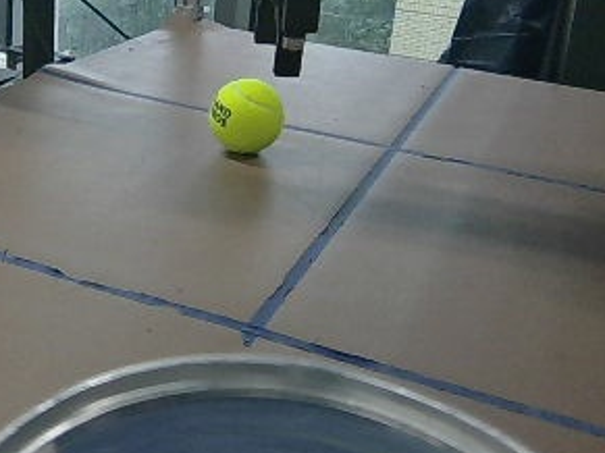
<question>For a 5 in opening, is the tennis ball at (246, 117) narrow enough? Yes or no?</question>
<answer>Yes.</answer>
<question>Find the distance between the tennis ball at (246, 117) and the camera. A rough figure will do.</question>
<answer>~34 in.</answer>
